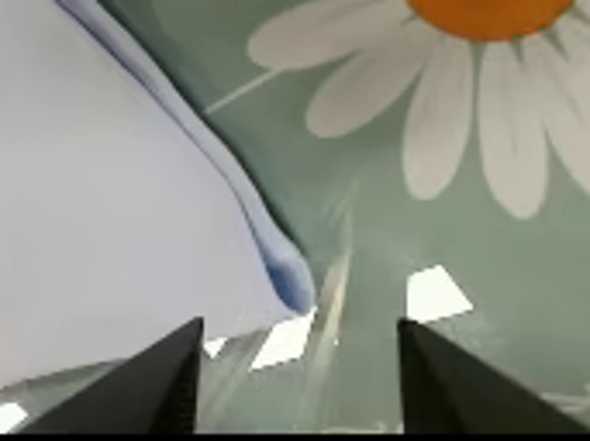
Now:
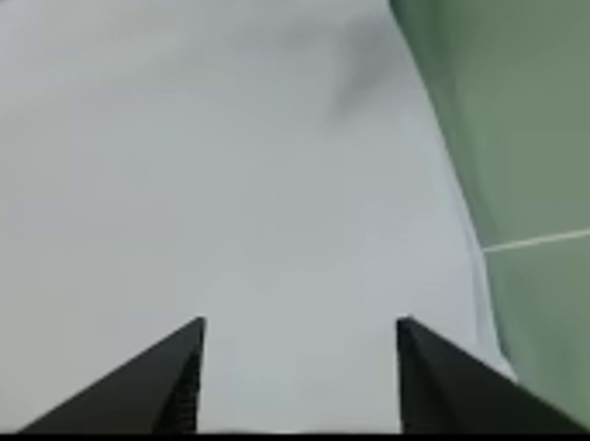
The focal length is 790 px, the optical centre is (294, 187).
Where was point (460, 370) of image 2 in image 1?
on the gripper
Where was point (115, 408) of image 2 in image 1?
on the gripper
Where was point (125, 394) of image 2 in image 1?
on the gripper
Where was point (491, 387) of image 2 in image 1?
on the gripper
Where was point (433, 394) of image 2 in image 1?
on the gripper
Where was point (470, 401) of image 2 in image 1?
on the gripper
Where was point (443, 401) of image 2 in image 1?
on the gripper
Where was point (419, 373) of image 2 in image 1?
on the gripper
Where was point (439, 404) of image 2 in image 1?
on the gripper
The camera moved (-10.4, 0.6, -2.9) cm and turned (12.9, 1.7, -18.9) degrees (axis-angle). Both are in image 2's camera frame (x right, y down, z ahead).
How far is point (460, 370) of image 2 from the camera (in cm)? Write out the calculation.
Match in image 1: it moves with the camera, so can't triangulate
Depth by eye ≈ 16.0 cm
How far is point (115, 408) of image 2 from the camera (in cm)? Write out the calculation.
Match in image 1: it moves with the camera, so can't triangulate
Depth by eye ≈ 13.9 cm
